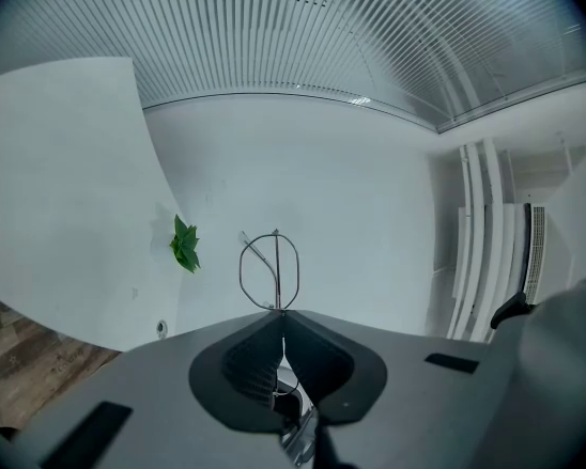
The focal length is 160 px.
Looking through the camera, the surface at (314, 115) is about 22.8 inches away.
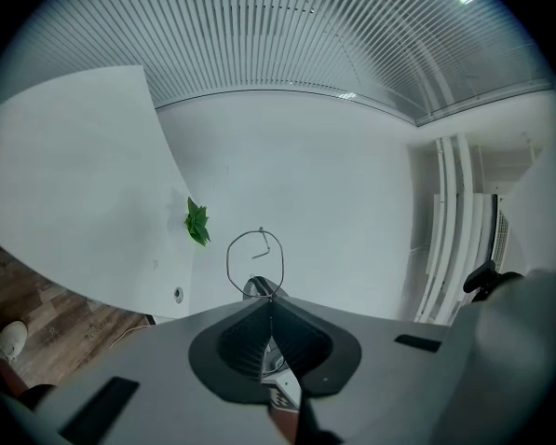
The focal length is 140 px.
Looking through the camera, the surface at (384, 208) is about 24.1 inches away.
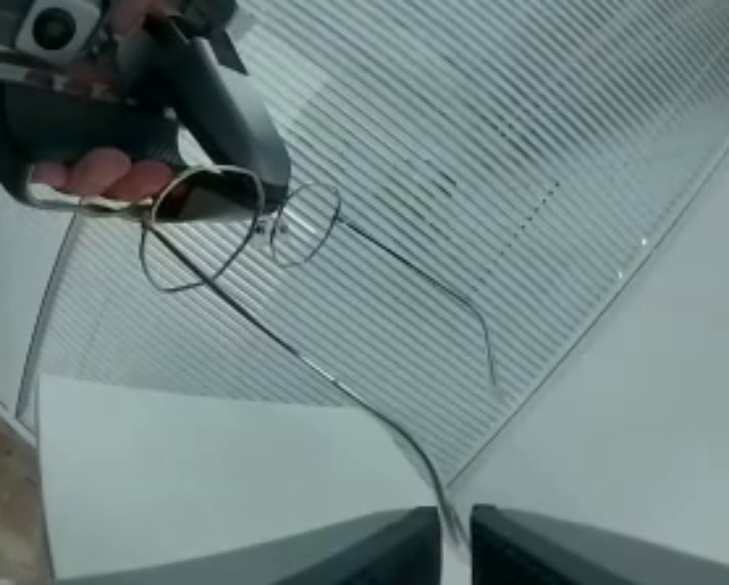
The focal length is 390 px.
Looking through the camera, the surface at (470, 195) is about 28.4 inches away.
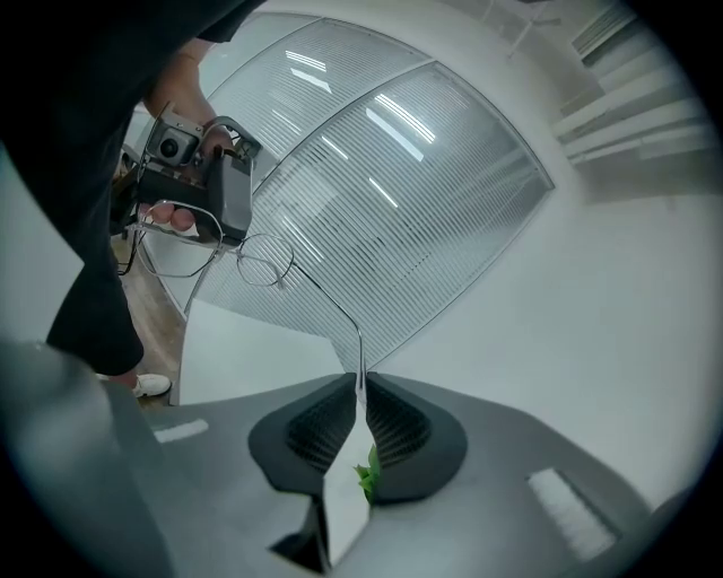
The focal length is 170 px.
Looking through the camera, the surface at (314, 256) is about 28.6 inches away.
